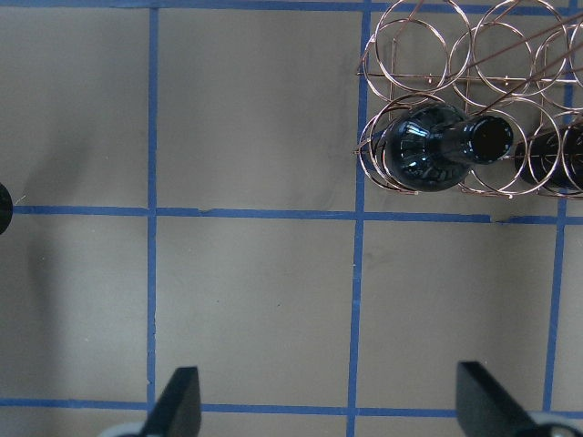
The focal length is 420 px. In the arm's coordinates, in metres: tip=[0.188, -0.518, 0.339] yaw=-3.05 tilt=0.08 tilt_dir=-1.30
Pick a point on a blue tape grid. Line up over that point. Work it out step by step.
Blue tape grid: at (351, 411)
Going straight down, the gripper lands at: (308, 262)
Gap right in the image ≈ 0.048 m
Gap up in the image ≈ -0.186 m
Image right, in the arm's axes = (cos(yaw), sin(yaw)) = (cos(-3.05), sin(-3.05)) = (-0.996, -0.091)
Image up, in the arm's axes = (-sin(yaw), cos(yaw)) = (0.091, -0.996)
Move = gap right * image right + gap up * image up = 0.048 * (-0.996, -0.091) + (-0.186) * (0.091, -0.996) = (-0.065, 0.181) m
Goal = tip + move = (0.188, -0.518) + (-0.065, 0.181) = (0.123, -0.337) m
Distance to move = sqrt((-0.065)^2 + 0.181^2) = 0.192 m
Lined up before the move (within 0.02 m)? 0.192 >= 0.02, so no
